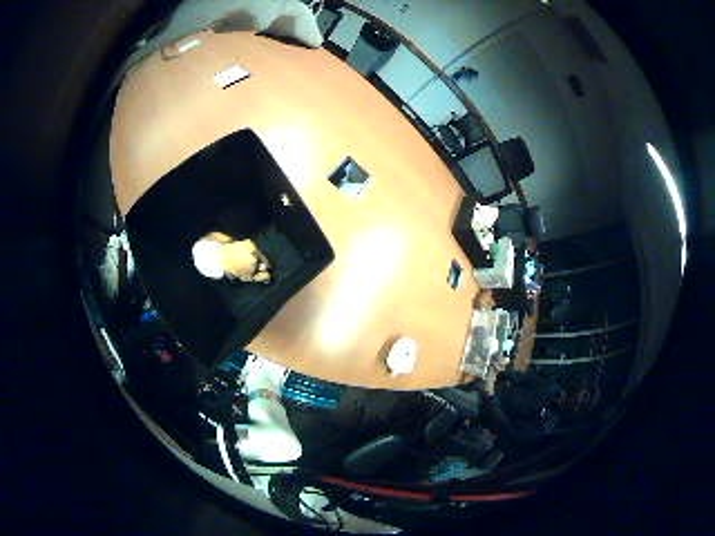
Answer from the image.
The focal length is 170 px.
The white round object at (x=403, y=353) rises 10.1 centimetres from the work surface.
